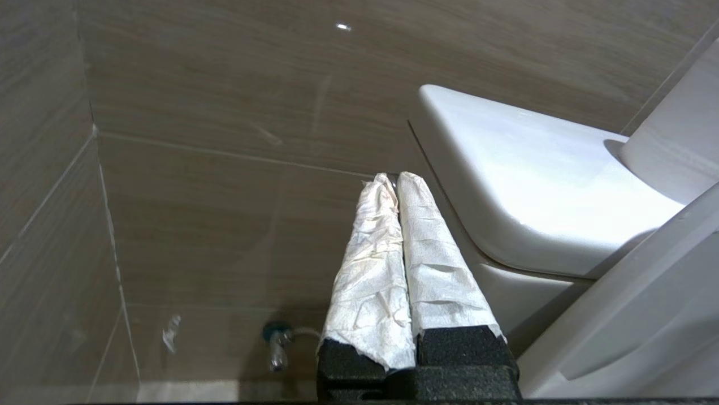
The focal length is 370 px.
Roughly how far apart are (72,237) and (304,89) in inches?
10.26

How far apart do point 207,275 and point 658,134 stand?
54.1 centimetres

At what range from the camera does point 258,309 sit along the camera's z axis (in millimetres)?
608

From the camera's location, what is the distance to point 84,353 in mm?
412

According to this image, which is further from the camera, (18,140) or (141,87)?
(141,87)

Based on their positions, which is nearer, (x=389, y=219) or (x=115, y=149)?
(x=389, y=219)

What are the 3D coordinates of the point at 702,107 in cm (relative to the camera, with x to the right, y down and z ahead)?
(23.4, -6.4, 24.8)

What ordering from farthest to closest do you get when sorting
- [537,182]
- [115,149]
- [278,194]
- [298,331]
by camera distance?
[298,331]
[278,194]
[115,149]
[537,182]

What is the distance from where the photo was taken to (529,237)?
0.583 feet

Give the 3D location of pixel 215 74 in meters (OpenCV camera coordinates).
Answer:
(-0.136, -0.120, 0.344)

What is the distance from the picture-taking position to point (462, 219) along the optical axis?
0.20 meters

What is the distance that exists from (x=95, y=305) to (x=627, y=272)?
51.5 centimetres

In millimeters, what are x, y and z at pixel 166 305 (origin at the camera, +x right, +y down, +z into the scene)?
(-301, 160, 566)

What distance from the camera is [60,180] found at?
30.5 cm

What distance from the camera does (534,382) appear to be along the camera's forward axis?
18.4 cm

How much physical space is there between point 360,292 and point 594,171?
9.58 inches

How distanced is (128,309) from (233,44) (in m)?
0.45

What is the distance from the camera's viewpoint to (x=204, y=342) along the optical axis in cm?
65.2

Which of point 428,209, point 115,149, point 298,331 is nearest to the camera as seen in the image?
point 428,209

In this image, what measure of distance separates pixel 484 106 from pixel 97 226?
416mm

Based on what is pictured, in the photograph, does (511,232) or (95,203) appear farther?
(95,203)

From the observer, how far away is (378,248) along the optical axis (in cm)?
9.2

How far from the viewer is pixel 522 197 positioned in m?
0.19
